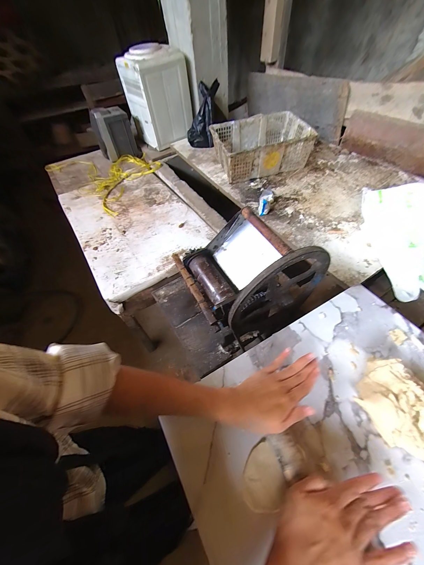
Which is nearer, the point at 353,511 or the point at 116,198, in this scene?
the point at 353,511

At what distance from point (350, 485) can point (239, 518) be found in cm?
14.9

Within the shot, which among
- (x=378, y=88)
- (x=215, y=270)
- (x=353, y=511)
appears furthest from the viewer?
(x=378, y=88)

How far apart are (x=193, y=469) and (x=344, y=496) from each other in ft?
0.648

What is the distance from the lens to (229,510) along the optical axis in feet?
0.959

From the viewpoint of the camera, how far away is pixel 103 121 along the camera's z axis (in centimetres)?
134.8

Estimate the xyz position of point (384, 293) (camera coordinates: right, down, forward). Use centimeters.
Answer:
(68.2, 4.4, 85.3)

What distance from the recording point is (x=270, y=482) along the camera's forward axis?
0.300 metres

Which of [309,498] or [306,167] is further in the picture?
[306,167]

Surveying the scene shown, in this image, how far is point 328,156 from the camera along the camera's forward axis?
4.011ft

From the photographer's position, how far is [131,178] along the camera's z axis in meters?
1.322

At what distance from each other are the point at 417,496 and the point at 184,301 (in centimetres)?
63.8

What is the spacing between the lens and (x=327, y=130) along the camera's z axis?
133.0cm

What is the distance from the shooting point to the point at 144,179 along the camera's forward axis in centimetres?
129.5

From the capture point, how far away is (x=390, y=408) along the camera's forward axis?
30.1 cm

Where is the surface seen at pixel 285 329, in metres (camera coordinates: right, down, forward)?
(0.150, 0.096, 0.441)

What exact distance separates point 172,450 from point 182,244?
76.4cm

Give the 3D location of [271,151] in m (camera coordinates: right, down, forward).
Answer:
(0.287, -0.634, 1.043)

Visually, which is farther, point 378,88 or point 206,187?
point 206,187

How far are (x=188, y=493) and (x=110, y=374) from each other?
0.682 feet

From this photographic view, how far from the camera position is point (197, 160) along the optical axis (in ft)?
4.268

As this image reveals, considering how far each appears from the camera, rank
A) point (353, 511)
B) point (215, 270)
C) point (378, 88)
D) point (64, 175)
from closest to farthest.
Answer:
point (353, 511) < point (215, 270) < point (378, 88) < point (64, 175)

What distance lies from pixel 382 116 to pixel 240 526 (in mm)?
1616
